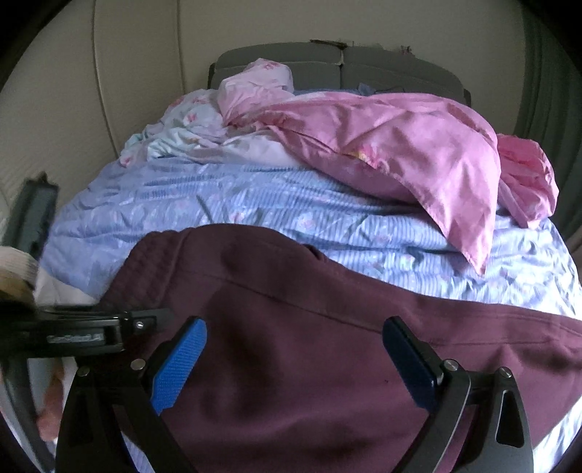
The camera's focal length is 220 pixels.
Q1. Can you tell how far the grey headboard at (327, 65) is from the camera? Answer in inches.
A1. 41.5 in.

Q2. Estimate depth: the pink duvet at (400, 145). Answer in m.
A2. 0.290 m.

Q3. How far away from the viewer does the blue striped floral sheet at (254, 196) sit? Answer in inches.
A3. 13.0 in.

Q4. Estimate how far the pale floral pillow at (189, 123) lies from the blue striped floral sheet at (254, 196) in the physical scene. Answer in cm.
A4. 51.1 cm.

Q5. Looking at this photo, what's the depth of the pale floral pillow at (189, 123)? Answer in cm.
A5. 59.3 cm.

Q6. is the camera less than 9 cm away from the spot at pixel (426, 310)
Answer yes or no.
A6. No.

